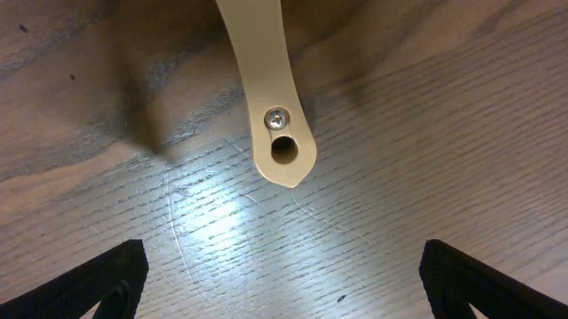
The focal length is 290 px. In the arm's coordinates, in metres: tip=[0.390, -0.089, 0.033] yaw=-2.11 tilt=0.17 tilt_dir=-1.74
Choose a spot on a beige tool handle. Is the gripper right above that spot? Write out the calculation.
Beige tool handle: at (285, 151)
Where the gripper would land: (266, 199)
Offset right in the image ≈ 0.006 m
Offset up in the image ≈ 0.028 m
Image right, in the arm's axes = (cos(yaw), sin(yaw)) = (cos(-2.11), sin(-2.11)) = (-0.513, -0.858)
Image up, in the arm's axes = (-sin(yaw), cos(yaw)) = (0.858, -0.513)
Move = offset right * image right + offset up * image up = 0.006 * (-0.513, -0.858) + 0.028 * (0.858, -0.513) = (0.021, -0.020) m
Goal = tip + move = (0.390, -0.089) + (0.021, -0.020) = (0.411, -0.109) m
Length of the move = sqrt(0.021^2 + (-0.020)^2) = 0.029 m
Lined up (within 0.02 m)? 0.029 >= 0.02, so no
